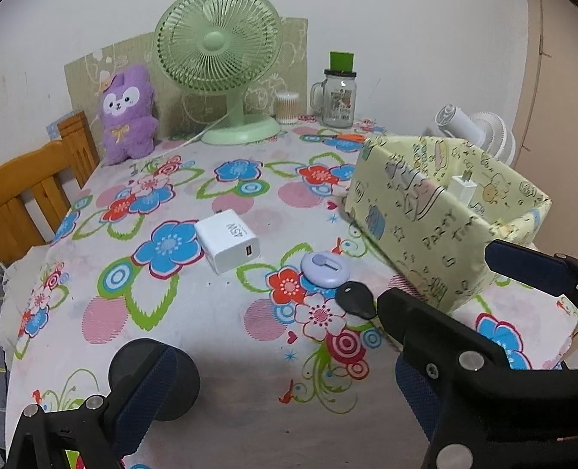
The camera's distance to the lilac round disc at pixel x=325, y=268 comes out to 226 millimeters.
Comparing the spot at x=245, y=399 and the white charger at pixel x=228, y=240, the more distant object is the white charger at pixel x=228, y=240.
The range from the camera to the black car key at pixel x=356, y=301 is 204 millimeters.
